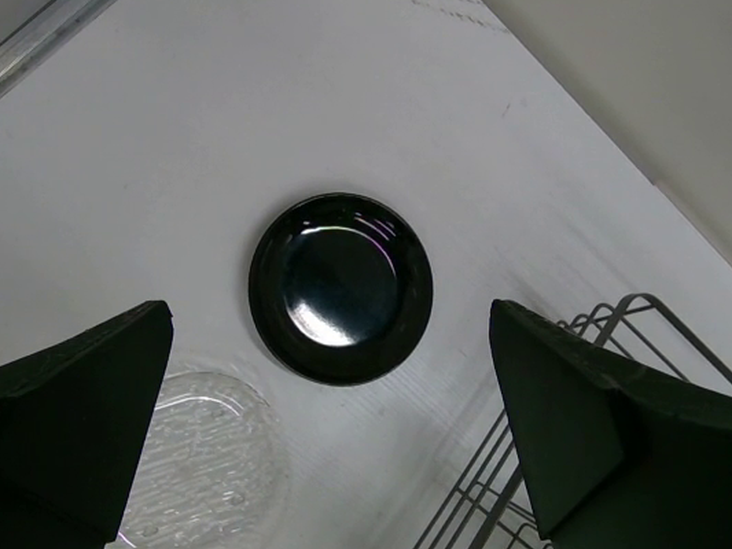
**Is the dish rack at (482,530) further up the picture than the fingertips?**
No.

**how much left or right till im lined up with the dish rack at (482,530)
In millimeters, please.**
Roughly 91 mm to the right for the dish rack at (482,530).

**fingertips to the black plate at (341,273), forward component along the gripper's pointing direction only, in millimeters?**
About 176 mm.

